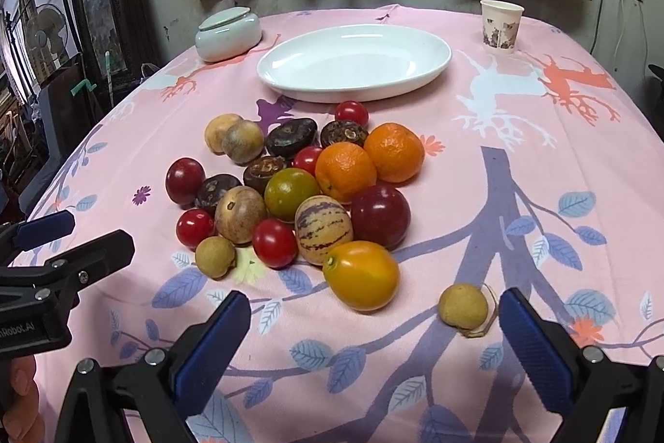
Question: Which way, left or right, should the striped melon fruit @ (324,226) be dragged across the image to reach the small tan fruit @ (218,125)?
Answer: left

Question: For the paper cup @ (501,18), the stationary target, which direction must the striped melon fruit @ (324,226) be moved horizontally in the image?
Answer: right

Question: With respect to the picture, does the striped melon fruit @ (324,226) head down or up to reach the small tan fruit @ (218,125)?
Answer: up

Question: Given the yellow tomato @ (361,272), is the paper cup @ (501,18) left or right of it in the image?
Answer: right

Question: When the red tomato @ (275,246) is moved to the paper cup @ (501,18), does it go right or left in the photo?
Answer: right

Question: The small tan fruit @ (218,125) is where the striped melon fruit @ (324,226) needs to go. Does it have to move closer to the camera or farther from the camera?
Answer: farther

